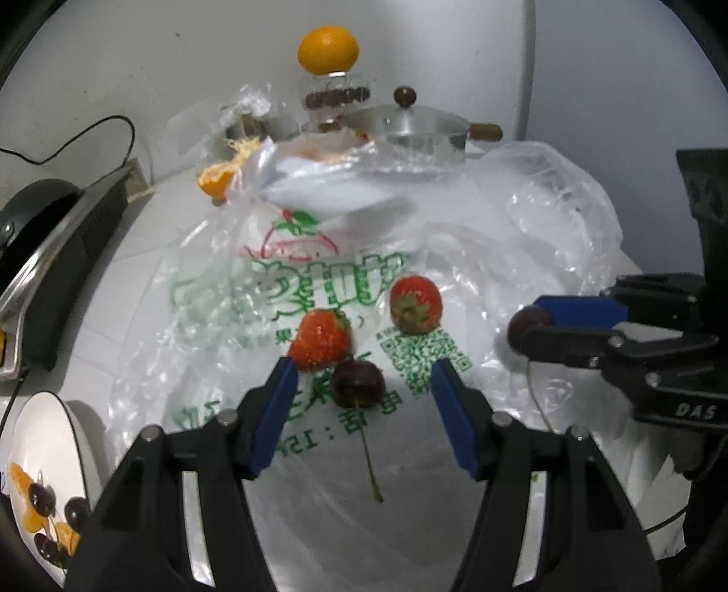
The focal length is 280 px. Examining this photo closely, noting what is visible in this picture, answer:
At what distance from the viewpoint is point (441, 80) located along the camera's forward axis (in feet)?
1.625

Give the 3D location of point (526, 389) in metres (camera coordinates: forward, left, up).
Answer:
(0.138, -0.097, -0.056)

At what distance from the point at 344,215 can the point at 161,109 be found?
0.521 m

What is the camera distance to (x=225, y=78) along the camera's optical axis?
36.0 cm

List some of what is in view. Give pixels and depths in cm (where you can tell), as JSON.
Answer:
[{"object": "white plate", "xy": [49, 437]}, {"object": "printed plastic bag", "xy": [318, 291], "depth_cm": 19.8}]

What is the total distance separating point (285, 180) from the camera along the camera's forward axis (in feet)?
0.470

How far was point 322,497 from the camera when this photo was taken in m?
0.108

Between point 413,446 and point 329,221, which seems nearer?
point 413,446

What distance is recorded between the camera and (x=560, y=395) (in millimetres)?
131

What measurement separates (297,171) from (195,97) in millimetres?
470

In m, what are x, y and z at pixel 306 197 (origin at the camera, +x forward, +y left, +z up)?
(0.149, 0.031, 0.055)

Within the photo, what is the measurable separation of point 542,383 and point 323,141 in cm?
18.9

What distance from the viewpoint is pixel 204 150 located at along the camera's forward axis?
1.307 ft

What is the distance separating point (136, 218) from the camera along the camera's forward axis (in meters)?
0.332

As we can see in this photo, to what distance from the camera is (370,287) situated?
194mm

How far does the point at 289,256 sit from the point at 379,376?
9.8 cm

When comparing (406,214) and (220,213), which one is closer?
(220,213)

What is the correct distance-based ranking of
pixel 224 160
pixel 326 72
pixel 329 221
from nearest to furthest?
pixel 329 221, pixel 326 72, pixel 224 160
